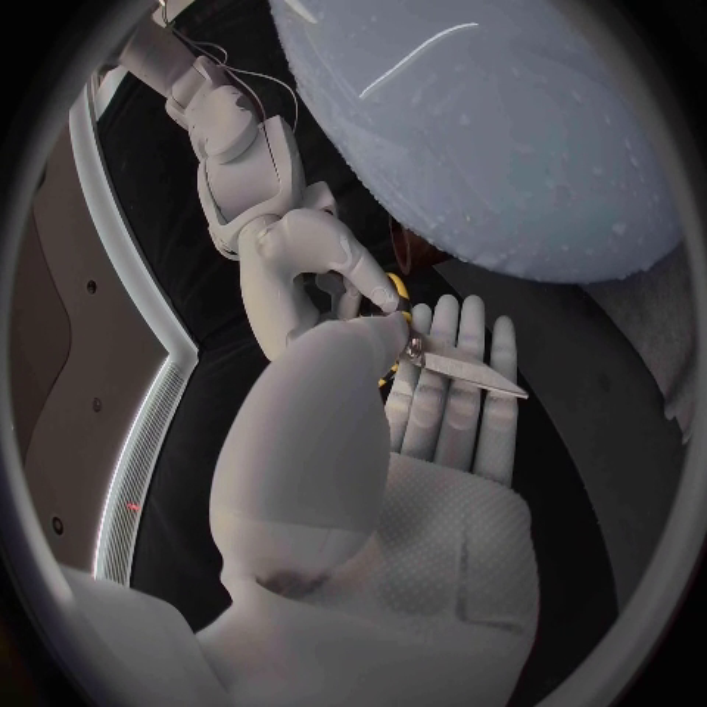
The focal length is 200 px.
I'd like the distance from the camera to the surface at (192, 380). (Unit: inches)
45.0 inches
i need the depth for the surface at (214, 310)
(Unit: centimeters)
110.2 centimeters
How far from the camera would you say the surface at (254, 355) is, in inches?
41.0 inches
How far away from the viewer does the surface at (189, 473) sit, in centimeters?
68.9 centimeters
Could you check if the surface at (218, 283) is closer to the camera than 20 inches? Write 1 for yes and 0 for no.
0
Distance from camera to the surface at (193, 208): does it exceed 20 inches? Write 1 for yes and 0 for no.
1
